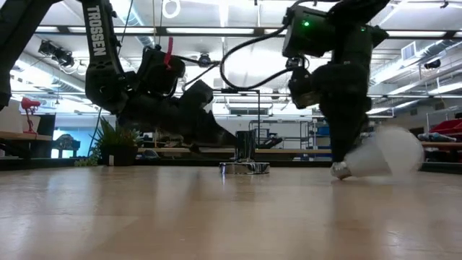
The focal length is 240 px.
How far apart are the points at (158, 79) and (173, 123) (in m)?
0.082
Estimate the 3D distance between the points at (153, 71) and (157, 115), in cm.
7.9
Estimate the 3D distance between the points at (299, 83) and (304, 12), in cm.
11.3
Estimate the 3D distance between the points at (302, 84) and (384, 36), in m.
0.149
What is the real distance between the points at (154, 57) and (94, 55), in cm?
9.7
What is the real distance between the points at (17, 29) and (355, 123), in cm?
54.8
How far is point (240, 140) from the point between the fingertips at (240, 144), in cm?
0.8
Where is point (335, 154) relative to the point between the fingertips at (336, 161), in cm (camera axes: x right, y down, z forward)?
-0.5, -1.0, -0.7
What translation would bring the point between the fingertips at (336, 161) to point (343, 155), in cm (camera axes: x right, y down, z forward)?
0.3, -0.9, -1.2
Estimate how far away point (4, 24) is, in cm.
38.3
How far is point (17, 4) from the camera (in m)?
0.389
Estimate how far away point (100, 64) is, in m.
0.396
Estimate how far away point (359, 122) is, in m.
0.307
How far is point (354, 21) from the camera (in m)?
0.368
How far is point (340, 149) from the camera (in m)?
0.320
